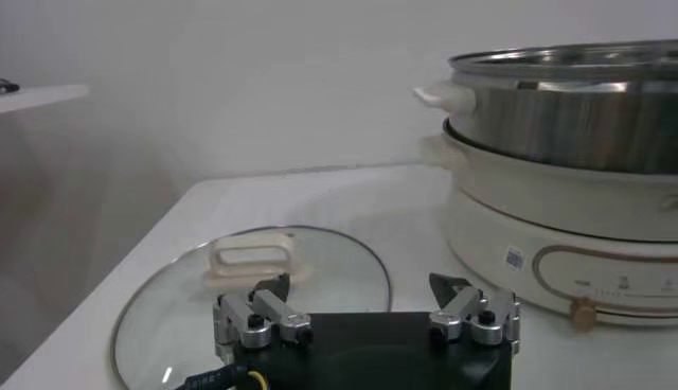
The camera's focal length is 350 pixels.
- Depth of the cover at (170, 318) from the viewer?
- approx. 0.359 m
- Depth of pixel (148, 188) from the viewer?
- approx. 0.747 m
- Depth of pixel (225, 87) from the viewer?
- approx. 0.661 m
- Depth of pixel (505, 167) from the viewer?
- approx. 0.297 m
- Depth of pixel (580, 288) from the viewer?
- approx. 0.286 m
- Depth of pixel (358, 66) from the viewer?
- approx. 0.646 m
